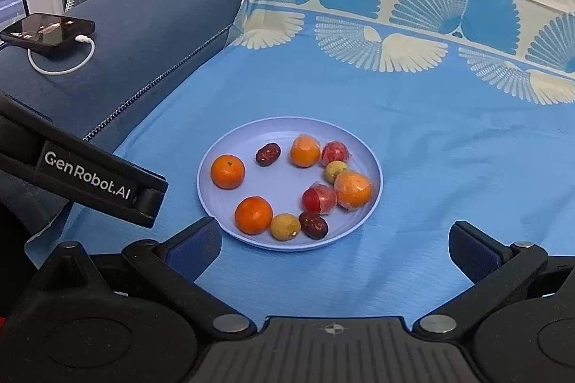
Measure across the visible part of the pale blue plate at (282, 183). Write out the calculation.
True size ≈ 19.5 cm
Edge pixels: (197, 183), (382, 183)
Size in the image = 382 - 197 = 185 px
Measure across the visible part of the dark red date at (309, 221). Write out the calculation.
True size ≈ 3.1 cm
Edge pixels: (301, 213), (324, 236)
Size in the image = sqrt((324 - 301)^2 + (236 - 213)^2) = 33 px
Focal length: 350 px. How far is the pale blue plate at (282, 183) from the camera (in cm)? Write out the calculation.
Distance from the camera = focal length * true size / size in the image = 350 * 19.5 / 185 = 36.9 cm
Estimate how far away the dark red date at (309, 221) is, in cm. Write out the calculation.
Distance from the camera = focal length * true size / size in the image = 350 * 3.1 / 33 = 32.9 cm
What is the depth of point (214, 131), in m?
0.45
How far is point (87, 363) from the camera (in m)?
0.04
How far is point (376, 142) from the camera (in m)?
0.46
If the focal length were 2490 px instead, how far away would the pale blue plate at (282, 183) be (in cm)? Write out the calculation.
Distance from the camera = focal length * true size / size in the image = 2490 * 19.5 / 185 = 262.5 cm
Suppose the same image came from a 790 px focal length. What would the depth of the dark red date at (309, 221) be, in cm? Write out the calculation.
Distance from the camera = focal length * true size / size in the image = 790 * 3.1 / 33 = 74.2 cm
